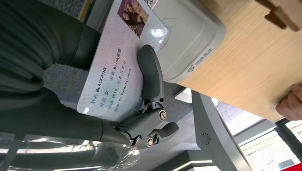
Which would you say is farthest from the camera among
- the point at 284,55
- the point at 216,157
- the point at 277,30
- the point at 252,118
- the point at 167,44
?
the point at 252,118

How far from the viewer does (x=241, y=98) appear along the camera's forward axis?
1.063 feet

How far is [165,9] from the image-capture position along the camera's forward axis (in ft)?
0.41

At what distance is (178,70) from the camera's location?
0.17 meters

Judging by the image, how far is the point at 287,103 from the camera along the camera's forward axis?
35.1 cm

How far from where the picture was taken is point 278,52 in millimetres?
239

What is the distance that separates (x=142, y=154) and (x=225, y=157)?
1941 mm

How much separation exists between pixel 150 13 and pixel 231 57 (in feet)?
0.51

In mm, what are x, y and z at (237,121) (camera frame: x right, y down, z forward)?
(1495, 589, 2634)

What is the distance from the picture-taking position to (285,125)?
9.551 ft

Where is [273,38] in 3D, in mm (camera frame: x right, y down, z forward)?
(172, -69, 214)

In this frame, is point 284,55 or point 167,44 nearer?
point 167,44

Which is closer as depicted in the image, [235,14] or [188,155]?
[235,14]

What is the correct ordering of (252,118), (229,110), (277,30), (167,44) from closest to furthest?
(167,44)
(277,30)
(229,110)
(252,118)

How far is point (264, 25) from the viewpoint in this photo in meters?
0.19

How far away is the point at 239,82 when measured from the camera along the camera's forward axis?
0.910 feet

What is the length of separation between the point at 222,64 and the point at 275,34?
0.254 ft

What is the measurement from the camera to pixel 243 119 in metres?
2.64

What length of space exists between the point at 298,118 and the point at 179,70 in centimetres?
36.1

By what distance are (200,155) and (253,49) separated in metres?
3.60

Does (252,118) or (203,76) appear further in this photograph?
(252,118)

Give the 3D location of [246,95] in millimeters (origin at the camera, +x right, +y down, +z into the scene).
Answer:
(202, 17, 319)

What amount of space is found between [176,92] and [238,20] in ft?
4.62
